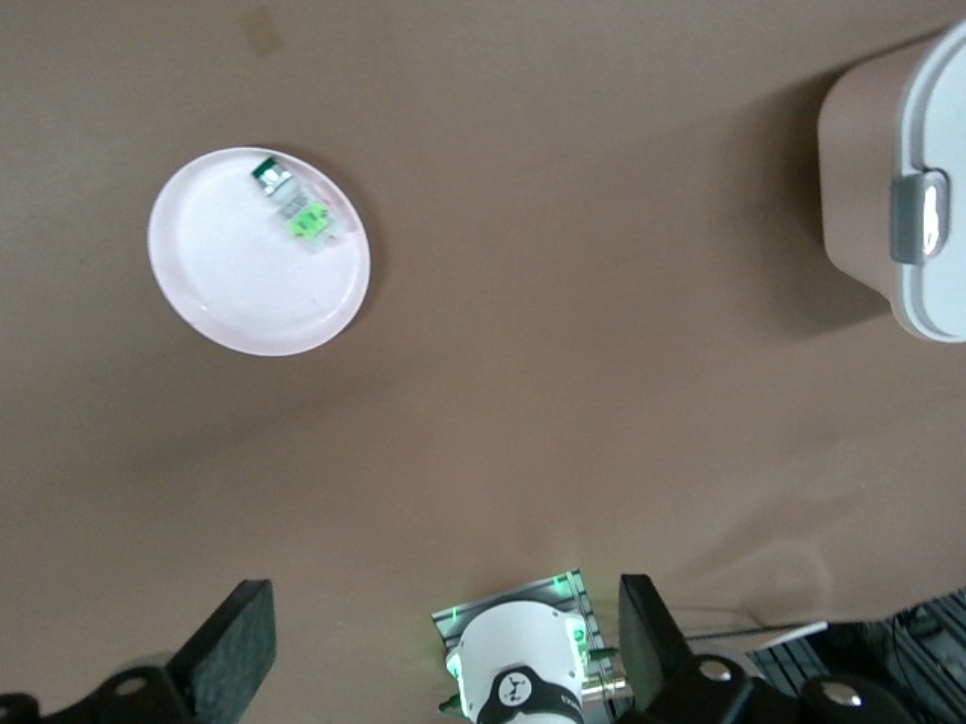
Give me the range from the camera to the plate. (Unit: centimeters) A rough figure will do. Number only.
53

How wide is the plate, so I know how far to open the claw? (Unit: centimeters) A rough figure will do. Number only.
19

